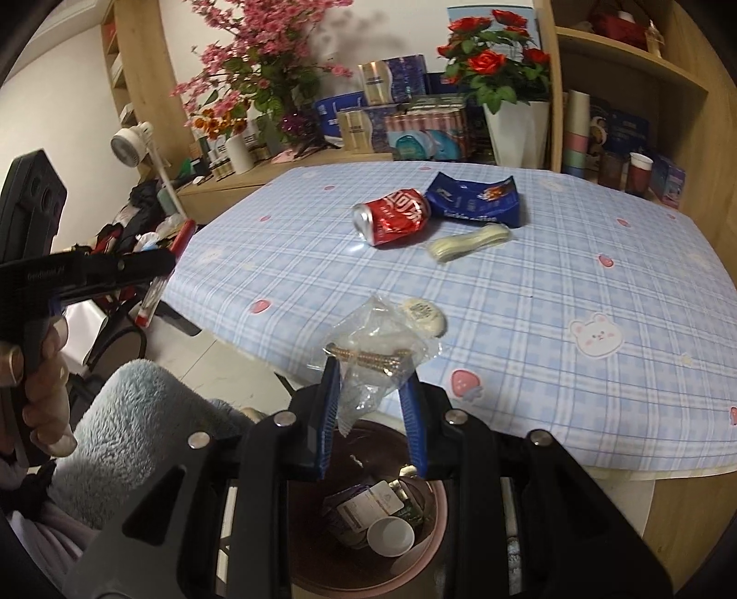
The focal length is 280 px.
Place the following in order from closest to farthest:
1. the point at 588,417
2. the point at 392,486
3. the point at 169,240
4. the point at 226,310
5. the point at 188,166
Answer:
the point at 588,417 → the point at 226,310 → the point at 392,486 → the point at 169,240 → the point at 188,166

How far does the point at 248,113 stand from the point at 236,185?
420 millimetres

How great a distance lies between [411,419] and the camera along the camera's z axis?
87 millimetres

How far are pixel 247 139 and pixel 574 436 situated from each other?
1580 mm

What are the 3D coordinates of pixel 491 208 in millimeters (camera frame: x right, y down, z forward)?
(179, -128, 373)

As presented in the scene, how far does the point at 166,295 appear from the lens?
1.568 ft

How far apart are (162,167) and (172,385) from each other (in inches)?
66.61

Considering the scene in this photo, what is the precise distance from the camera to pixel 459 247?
1.093 ft

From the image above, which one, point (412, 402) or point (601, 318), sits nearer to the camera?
point (412, 402)

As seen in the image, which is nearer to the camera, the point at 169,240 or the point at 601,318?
the point at 601,318

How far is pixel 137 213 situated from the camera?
53.17 inches

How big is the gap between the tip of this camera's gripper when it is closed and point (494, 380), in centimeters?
13.8

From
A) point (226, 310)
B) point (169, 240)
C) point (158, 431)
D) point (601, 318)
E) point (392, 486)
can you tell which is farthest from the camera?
point (169, 240)

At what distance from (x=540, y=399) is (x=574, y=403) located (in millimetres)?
33

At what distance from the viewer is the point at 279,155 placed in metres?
1.158

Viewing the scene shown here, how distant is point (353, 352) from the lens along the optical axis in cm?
12.1

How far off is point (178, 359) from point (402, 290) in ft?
3.716

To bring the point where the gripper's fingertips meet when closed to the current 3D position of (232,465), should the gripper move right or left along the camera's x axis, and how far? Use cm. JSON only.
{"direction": "left", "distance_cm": 4.0}

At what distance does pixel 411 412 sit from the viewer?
0.088 meters

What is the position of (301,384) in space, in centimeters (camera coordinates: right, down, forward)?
(-7.0, 9.3, 27.9)

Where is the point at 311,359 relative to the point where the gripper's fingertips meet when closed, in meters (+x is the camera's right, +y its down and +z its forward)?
(-0.058, 0.027, 0.146)

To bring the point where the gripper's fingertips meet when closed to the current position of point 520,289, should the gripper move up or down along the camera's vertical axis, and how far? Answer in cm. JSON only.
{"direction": "up", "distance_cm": 4.4}

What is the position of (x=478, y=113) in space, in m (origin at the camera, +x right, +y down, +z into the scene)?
(0.329, -0.545, 0.676)

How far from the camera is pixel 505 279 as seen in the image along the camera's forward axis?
298 millimetres

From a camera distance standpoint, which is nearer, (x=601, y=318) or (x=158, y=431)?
(x=601, y=318)

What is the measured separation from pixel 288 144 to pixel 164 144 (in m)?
1.118

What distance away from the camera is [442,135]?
1.958 feet
